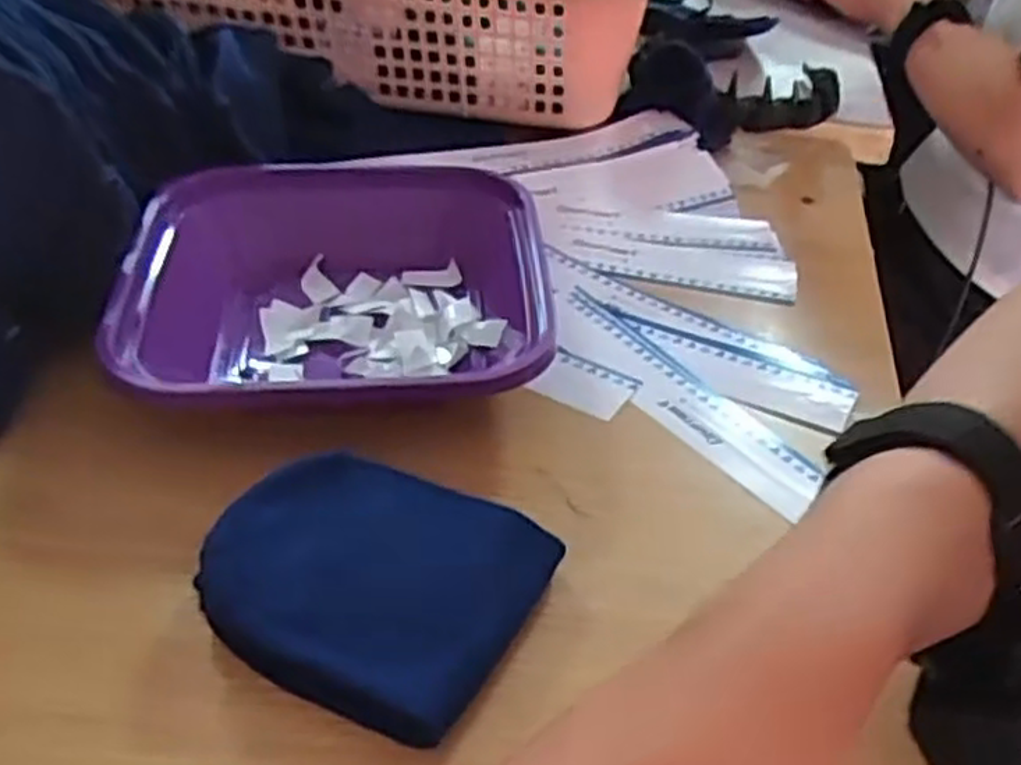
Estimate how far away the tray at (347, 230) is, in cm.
44.3
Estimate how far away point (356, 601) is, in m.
0.316
